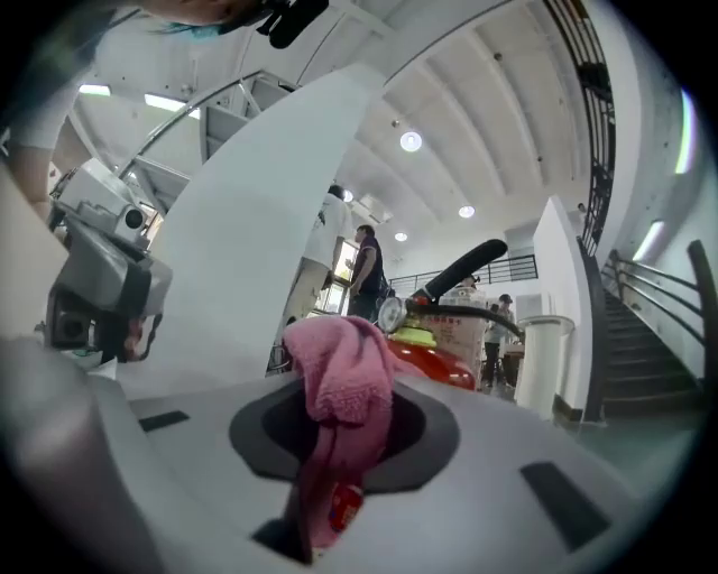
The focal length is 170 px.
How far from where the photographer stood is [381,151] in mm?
4779

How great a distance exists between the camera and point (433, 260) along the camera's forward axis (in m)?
7.261

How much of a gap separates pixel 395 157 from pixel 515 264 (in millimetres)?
5779

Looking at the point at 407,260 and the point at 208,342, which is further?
the point at 407,260

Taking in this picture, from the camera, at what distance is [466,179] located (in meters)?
5.123

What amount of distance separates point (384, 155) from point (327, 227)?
543.8 cm

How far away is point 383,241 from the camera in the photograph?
8.413 meters

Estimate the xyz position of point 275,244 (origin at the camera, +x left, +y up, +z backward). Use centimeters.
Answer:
(15.1, 7.5, -29.1)

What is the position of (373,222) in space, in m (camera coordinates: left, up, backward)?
(-0.653, 2.700, -6.962)

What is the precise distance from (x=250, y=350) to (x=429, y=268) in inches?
311.37

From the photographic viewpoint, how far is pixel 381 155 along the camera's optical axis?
4.888 metres

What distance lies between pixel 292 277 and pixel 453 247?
25.758 ft

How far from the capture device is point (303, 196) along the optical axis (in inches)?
13.07

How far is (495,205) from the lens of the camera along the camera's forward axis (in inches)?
220.50

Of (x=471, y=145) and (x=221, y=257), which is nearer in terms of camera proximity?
(x=221, y=257)

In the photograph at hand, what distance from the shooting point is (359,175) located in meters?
5.692
